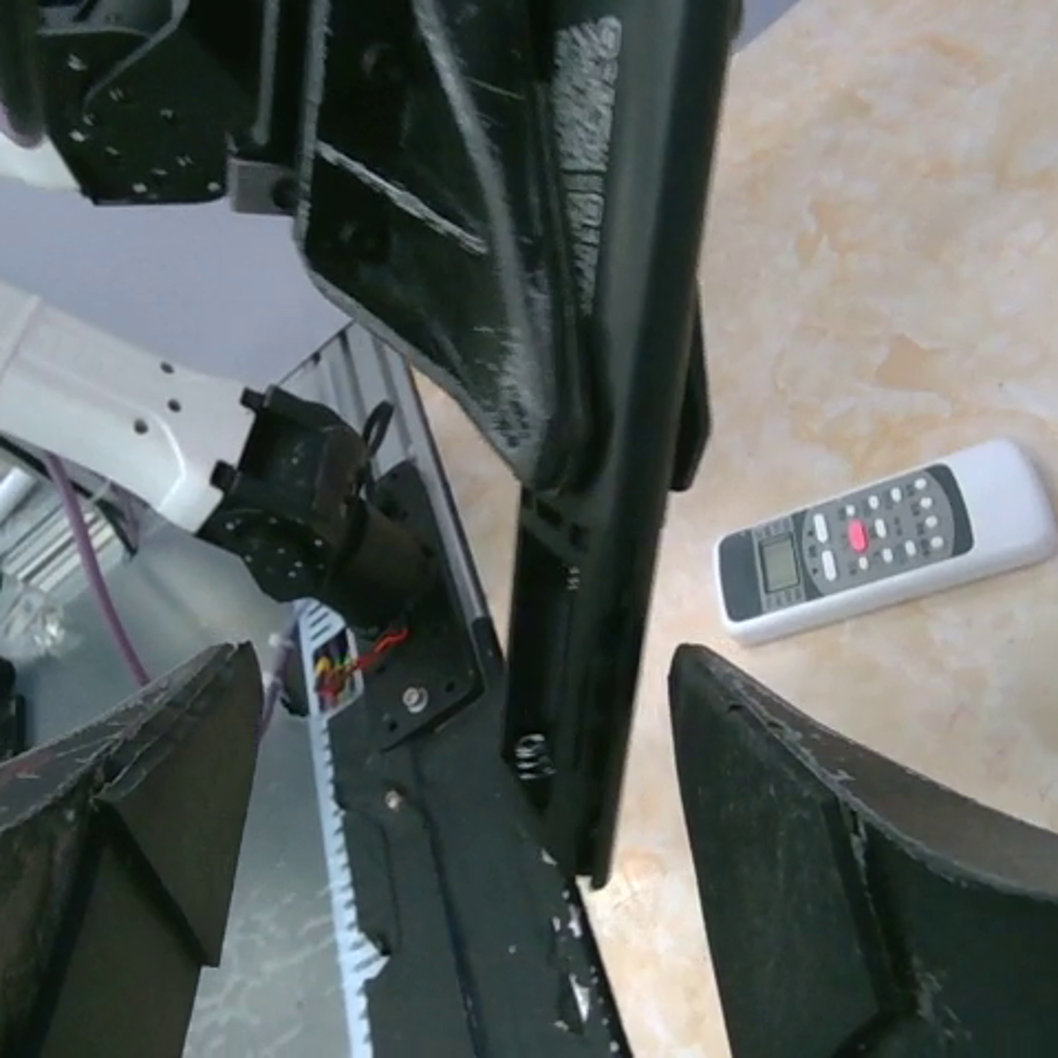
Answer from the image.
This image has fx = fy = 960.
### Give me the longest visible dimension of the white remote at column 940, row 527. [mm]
132

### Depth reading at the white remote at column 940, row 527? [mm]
373

